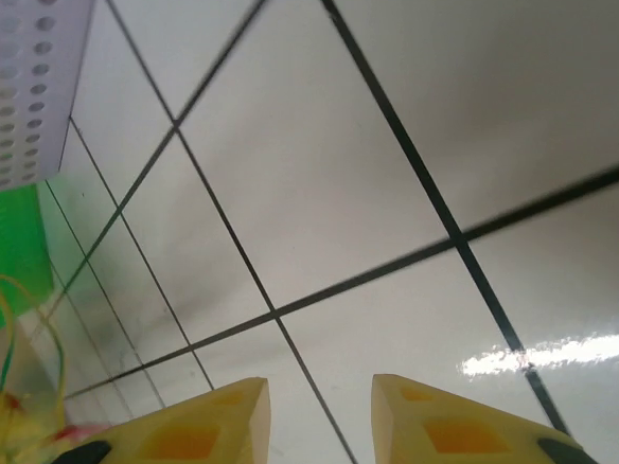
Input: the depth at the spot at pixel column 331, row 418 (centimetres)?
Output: About 19.2 cm
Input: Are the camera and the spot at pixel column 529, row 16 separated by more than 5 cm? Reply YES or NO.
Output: YES
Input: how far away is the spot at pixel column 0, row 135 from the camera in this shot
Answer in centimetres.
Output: About 24.3 cm
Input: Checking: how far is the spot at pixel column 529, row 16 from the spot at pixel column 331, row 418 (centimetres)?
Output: About 17.1 cm
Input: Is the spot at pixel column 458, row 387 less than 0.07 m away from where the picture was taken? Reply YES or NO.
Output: NO
